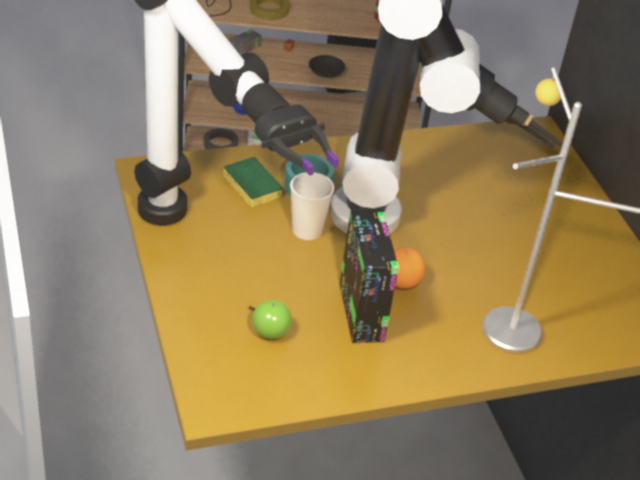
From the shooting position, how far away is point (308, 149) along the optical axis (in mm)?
2465

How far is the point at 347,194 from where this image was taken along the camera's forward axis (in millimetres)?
2212

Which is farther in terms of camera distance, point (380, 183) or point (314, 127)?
point (380, 183)

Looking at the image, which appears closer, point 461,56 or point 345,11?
point 461,56

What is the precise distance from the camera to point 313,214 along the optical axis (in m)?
2.20

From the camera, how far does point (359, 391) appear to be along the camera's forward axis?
1977 mm

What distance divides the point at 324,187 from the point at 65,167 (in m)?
1.75

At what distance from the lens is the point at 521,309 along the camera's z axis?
7.032 ft

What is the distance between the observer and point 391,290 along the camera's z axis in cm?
198.2

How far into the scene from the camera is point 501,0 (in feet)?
15.91

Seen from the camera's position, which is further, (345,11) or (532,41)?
(532,41)

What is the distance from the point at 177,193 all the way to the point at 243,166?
0.17 m

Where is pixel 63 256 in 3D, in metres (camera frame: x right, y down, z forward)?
(-0.759, 0.049, 3.463)

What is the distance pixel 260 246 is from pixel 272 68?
1246 mm

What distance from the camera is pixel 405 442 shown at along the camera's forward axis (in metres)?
3.06

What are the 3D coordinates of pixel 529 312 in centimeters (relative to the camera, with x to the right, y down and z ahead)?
(38.7, 13.4, 216.0)

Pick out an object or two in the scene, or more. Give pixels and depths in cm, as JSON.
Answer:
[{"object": "ball", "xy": [547, 92], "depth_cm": 184.6}, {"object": "box", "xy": [368, 276], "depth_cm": 195.1}]

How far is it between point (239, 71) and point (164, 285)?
412 mm
